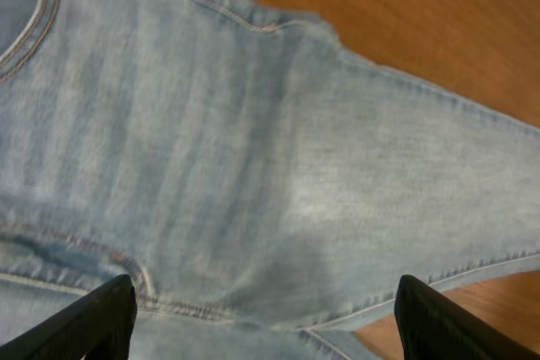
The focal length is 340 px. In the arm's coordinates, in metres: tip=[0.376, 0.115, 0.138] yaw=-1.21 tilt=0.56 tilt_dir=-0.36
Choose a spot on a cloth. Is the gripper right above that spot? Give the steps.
Cloth: at (178, 147)
Spot straight below the gripper: (183, 211)
Offset right in the picture ≈ -0.004 m
Offset up in the picture ≈ 0.044 m
Picture right, in the arm's axes = (cos(yaw), sin(yaw)) = (cos(-1.21), sin(-1.21)) = (0.353, -0.936)
Picture up, in the arm's axes = (-sin(yaw), cos(yaw)) = (0.936, 0.353)
Move = offset right × picture right + offset up × picture up = -0.004 × (0.353, -0.936) + 0.044 × (0.936, 0.353) = (0.040, 0.019) m
New position = tip + move = (0.376, 0.115) + (0.040, 0.019) = (0.416, 0.134) m
Distance to move = √(0.040² + 0.019²) = 0.044 m
Lined up (within 0.02 m)? 0.044 ≥ 0.02, so no
